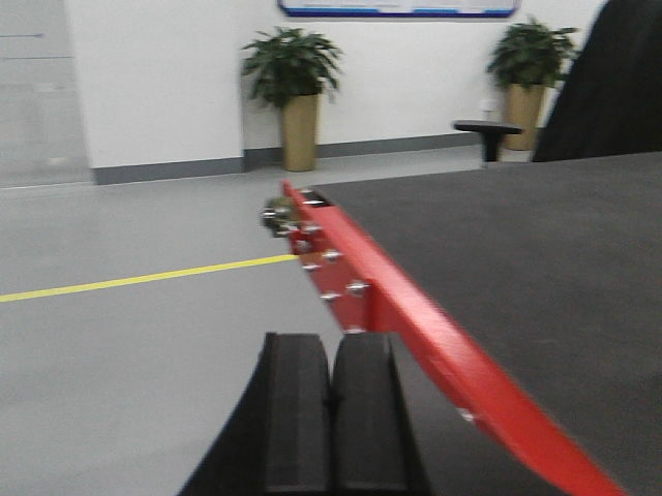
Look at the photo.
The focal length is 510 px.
Determine the distance from the spot at pixel (571, 89) to the dark-topped conveyor table near (517, 249). In cm, please. Roughly is fine.
130 centimeters.

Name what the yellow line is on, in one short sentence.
The yellow line is on the grey floor.

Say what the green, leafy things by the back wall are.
They are potted plants in tall tan planters.

Which is closer to the camera if you compare the spot at pixel (228, 262) and the spot at pixel (311, 375)?
The spot at pixel (311, 375).

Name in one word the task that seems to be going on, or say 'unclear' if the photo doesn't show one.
Unclear

